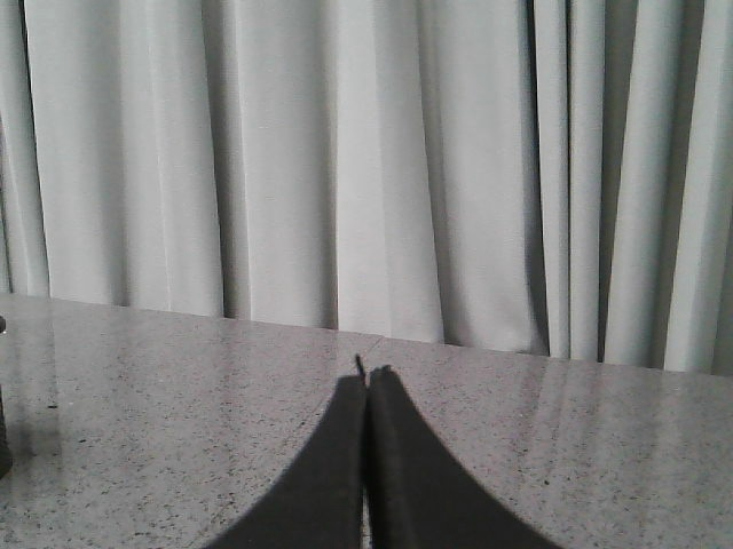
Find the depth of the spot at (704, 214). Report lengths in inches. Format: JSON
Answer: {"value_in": 21.6}
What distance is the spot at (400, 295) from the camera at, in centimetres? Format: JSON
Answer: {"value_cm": 66.0}
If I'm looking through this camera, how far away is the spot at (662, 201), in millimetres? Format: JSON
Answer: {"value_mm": 597}
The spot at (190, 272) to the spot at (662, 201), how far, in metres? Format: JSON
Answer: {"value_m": 0.562}
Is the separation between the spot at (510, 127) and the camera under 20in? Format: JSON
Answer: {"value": false}
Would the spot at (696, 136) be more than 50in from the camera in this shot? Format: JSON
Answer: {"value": false}
